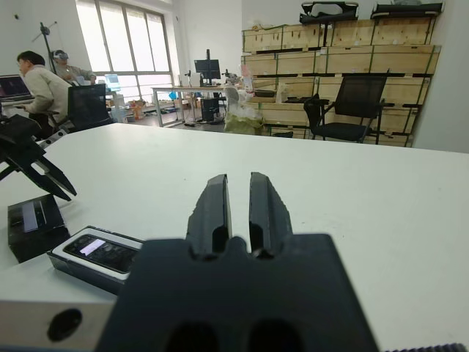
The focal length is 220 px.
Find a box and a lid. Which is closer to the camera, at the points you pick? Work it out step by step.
Box: at (74, 259), depth ≈ 20.6 cm
Lid: at (33, 224), depth ≈ 25.2 cm
Depths: 20.6 < 25.2
Closer: box
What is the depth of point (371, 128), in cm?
231.0
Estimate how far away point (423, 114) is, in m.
2.22
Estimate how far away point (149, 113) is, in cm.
461.8
